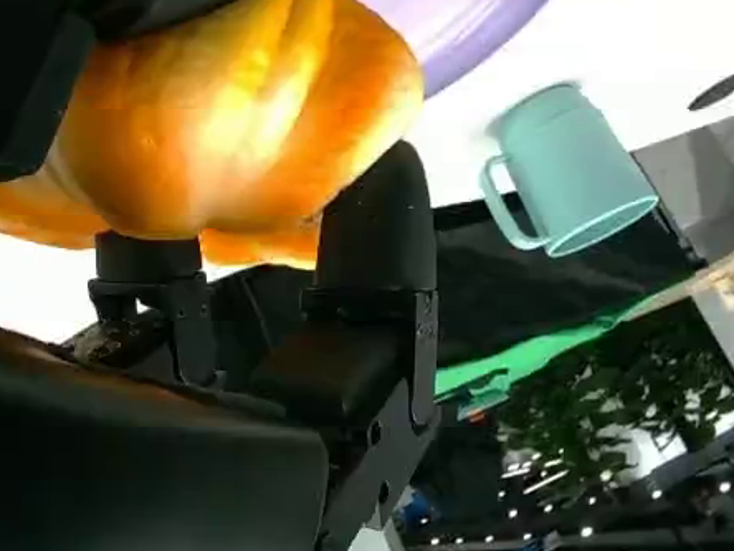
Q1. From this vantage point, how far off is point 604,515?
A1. 4.80 m

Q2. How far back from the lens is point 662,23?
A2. 0.40 m

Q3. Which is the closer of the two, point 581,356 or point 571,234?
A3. point 571,234

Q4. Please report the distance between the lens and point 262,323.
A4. 0.85 m

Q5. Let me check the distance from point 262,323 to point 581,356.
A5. 3.81 m

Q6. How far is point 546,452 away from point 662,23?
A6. 4.35 m

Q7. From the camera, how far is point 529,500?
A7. 4.84 m

